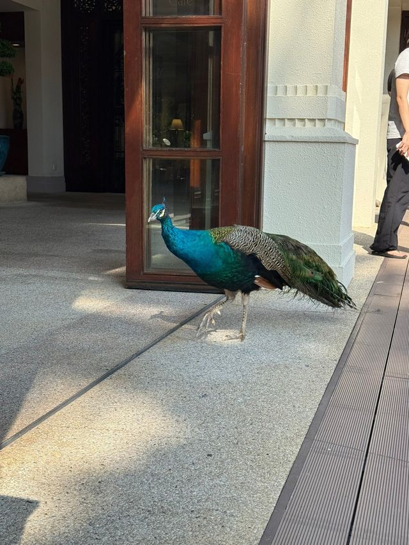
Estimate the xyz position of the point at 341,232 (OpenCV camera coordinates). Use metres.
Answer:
(0.99, -0.29, 4.92)

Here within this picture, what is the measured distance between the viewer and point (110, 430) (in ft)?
8.32

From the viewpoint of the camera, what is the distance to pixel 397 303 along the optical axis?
4.61 metres

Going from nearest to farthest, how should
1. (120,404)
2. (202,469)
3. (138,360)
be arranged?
(202,469)
(120,404)
(138,360)

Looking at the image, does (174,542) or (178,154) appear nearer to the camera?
(174,542)

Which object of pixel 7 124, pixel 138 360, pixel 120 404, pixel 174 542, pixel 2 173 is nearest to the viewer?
pixel 174 542

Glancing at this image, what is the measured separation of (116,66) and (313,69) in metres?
8.58

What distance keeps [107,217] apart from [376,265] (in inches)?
172

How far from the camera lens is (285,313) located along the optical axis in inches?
170

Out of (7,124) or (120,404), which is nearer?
(120,404)

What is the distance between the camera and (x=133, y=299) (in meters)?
4.63

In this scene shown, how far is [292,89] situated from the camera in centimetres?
488

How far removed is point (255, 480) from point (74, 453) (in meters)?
0.63

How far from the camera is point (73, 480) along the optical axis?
2.15 m

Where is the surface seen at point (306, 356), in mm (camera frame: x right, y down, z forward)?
(517, 425, 3465)

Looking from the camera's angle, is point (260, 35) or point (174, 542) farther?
point (260, 35)

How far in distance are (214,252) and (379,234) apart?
3.37 m

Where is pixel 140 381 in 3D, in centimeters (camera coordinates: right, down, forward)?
(-29, 49, 306)

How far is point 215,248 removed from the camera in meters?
3.47

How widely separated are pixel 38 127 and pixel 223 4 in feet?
28.6

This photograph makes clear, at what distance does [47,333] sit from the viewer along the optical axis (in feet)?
12.5

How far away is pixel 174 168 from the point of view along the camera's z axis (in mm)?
4789

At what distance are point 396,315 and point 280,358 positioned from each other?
3.95 feet
